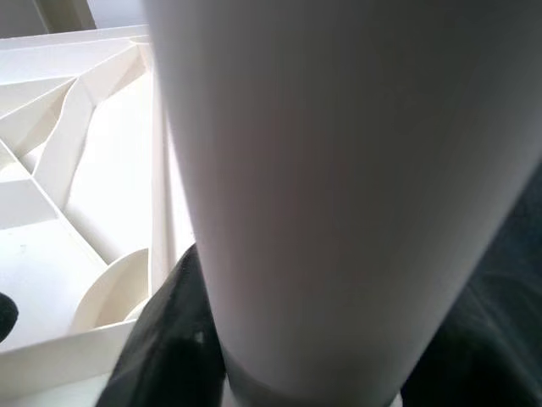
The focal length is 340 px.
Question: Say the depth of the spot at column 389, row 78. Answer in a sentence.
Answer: The depth of the spot at column 389, row 78 is 3.9 cm.

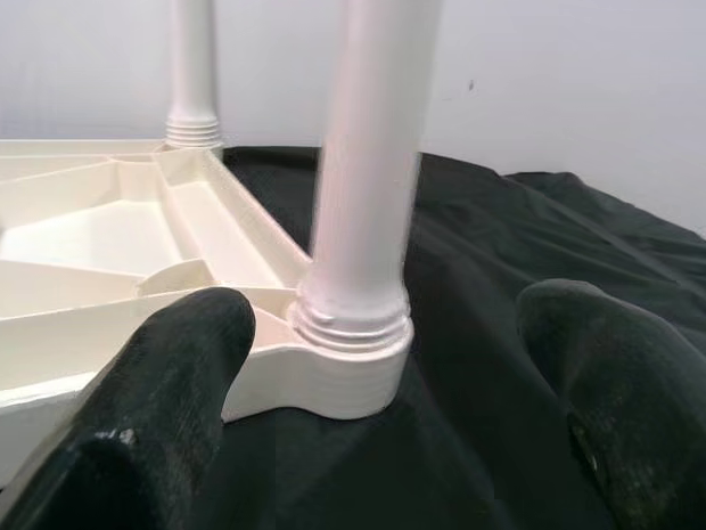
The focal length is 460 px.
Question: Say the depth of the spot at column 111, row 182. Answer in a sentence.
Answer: The depth of the spot at column 111, row 182 is 34.7 cm.

